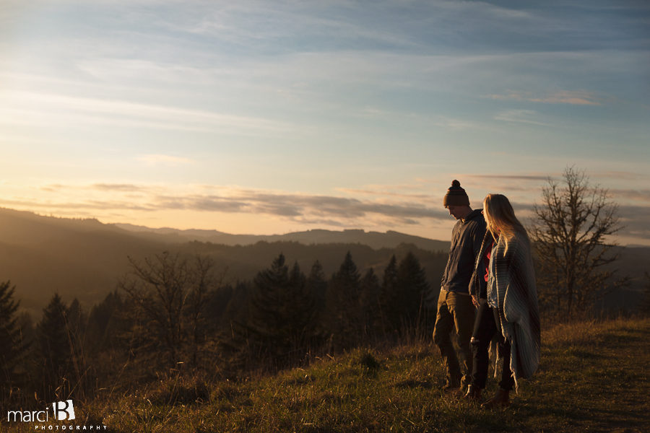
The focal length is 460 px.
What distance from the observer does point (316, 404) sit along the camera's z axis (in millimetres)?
5211

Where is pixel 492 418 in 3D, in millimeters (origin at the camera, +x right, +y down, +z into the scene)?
(1709, 2055, 4645)

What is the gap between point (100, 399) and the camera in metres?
6.54

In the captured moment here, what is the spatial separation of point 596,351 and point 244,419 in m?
6.70

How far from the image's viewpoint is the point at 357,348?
8031 millimetres

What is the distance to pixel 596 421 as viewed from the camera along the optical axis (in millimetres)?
4746

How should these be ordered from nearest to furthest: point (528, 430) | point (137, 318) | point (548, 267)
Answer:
point (528, 430)
point (548, 267)
point (137, 318)

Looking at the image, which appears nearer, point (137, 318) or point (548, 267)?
point (548, 267)

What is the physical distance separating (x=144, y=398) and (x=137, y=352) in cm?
2364

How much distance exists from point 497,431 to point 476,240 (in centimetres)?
197

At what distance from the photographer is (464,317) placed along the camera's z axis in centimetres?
525

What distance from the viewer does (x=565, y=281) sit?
2173 cm

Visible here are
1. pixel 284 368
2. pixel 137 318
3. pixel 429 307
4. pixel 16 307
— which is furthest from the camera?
pixel 429 307

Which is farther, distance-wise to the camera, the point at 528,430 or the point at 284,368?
the point at 284,368

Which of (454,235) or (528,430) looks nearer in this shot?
(528,430)

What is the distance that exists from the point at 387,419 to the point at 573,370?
3.77m

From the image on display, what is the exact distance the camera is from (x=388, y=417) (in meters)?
4.65

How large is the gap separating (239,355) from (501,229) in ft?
79.5

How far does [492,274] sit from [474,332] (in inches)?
27.1

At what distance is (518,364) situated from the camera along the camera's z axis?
4625 millimetres

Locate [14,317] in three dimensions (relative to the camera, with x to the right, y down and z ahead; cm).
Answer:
(-3153, 1022, 4628)

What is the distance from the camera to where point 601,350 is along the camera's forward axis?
27.3ft

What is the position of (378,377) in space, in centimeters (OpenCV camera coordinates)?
(78, 232, 660)
